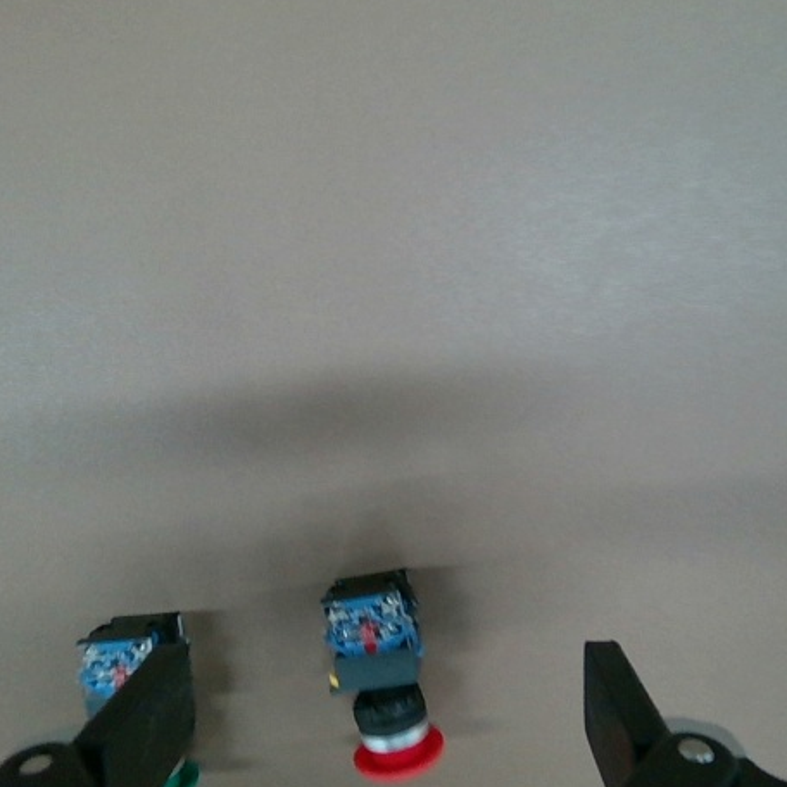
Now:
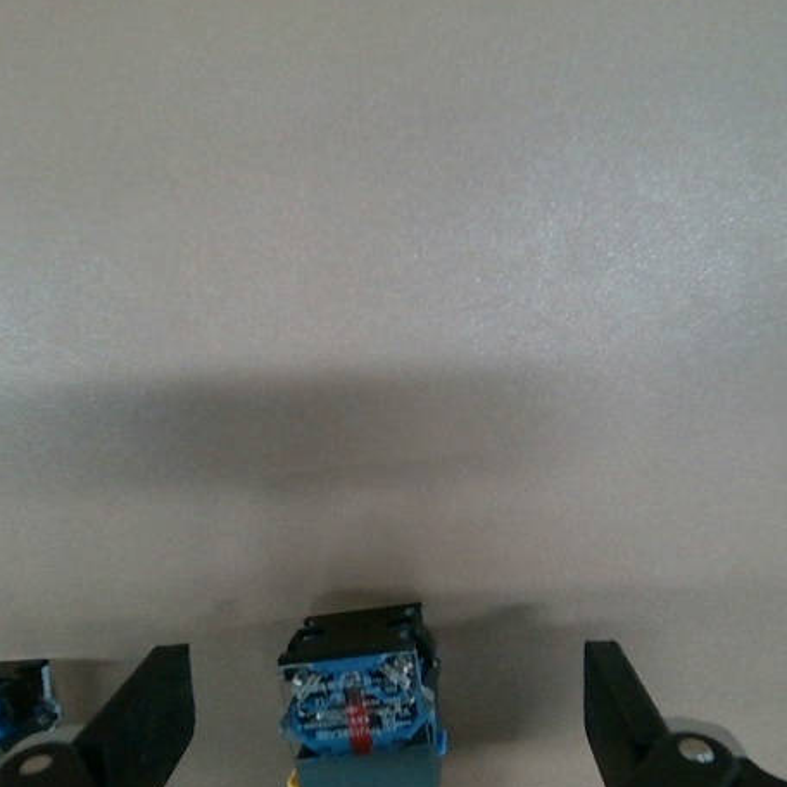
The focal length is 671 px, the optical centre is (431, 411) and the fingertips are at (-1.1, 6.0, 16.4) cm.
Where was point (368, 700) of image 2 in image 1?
[373, 623]
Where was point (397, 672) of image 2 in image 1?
[390, 607]
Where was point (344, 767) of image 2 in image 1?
[361, 662]
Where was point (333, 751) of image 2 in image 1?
[355, 654]
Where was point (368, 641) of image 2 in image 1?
[372, 590]
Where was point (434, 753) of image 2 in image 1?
[414, 653]
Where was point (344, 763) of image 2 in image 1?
[361, 660]
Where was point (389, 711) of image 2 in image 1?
[386, 630]
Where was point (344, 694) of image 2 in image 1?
[359, 620]
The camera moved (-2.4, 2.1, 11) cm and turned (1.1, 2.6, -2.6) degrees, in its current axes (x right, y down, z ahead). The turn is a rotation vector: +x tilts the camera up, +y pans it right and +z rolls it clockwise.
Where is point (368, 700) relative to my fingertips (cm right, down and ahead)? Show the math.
Match in image 1: (373, 623)
Lens distortion: small
Without the rotation = (373, 623) rotated by (-1.1, -2.6, 2.6) degrees = (332, 635)
Disparity in y = 635 - 700 = -65 px
Pixels from centre = 635 - 411 = 224 px
Depth = (focal length × move down - pixels from centre × move ahead) / disparity = (671 × 2.1 - 224 × 11) / (-65) = (1409.1 - 2464) / (-65) = -1054.9 / (-65) = 16.2 cm
Right of the camera = (x - centre x) × depth / focal length = (368 - 431) × 16.2 / 671 = -1.5 cm
Down from the camera = (y - centre y) × depth / focal length = (700 - 411) × 16.2 / 671 = 7.0 cm
From the fingertips = (right, down, depth) - fingertips = (-1.5, 7.0, 16.2) - (-1.1, 6.0, 16.4) = (-0.4, 1.0, -0.2) cm
Between the fingers? maybe
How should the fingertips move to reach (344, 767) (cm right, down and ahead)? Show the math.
Match in image 1: (361, 662)
Lens distortion: small
Without the rotation = (361, 662) rotated by (-1.1, -2.6, 2.6) degrees = (318, 674)
Disparity in y = 674 - 767 = -93 px
Pixels from centre = 674 - 411 = 263 px
Depth = (focal length × move down - pixels from centre × move ahead) / disparity = (671 × 2.1 - 263 × 11) / (-93) = (1409.1 - 2893) / (-93) = -1483.9 / (-93) = 16.0 cm
Right of the camera = (x - centre x) × depth / focal length = (344 - 431) × 16.0 / 671 = -2.1 cm
Down from the camera = (y - centre y) × depth / focal length = (767 - 411) × 16.0 / 671 = 8.5 cm
From the fingertips = (right, down, depth) - fingertips = (-2.1, 8.5, 16.0) - (-1.1, 6.0, 16.4) = (-1.0, 2.5, -0.4) cm
Between the fingers? no
